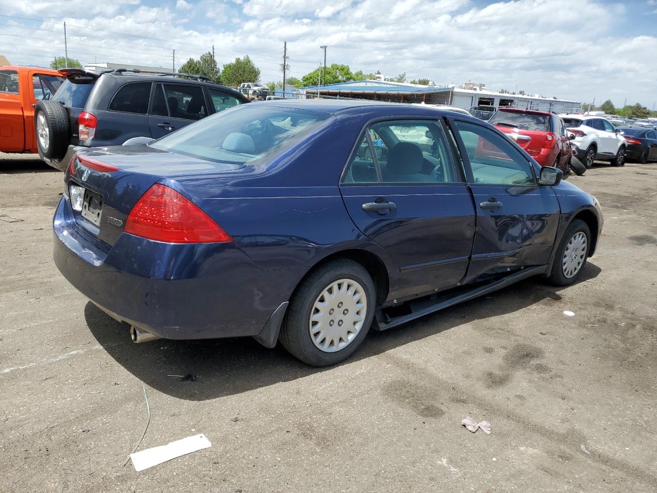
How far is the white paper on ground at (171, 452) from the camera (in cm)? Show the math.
Opposite edges: (132, 463), (209, 440)
Physical size ≈ 38.4 cm
Apparent size = √((209 − 132)² + (463 − 440)²) = 80 px
Focal length ≈ 550 px
Depth = focal length × physical size ÷ apparent size = 550 × 38.4 ÷ 80 = 264.0 cm
